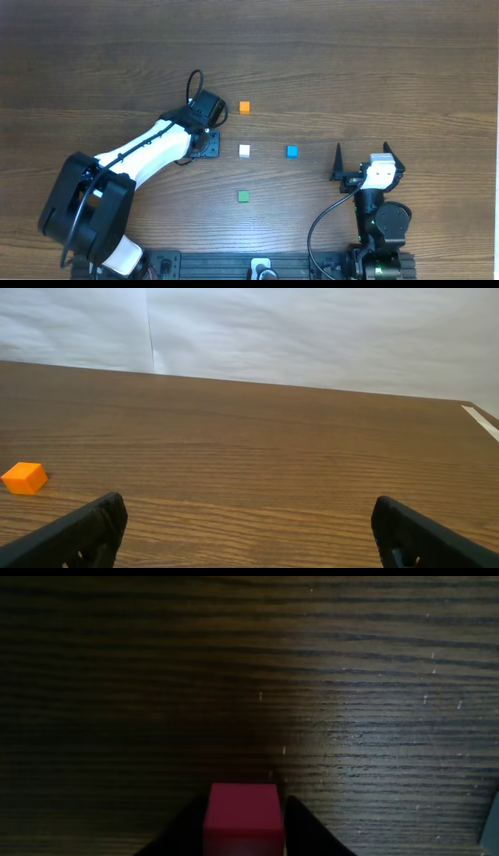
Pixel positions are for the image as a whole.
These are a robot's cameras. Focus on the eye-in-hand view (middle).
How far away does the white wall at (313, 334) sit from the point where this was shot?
approximately 569 mm
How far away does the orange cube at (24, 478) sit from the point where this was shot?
approximately 285 mm
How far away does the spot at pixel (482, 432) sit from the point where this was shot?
approximately 524 mm
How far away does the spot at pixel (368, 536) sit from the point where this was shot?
approximately 292 mm
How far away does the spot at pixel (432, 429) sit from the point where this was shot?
approximately 516 mm
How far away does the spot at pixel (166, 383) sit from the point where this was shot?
approximately 590 mm
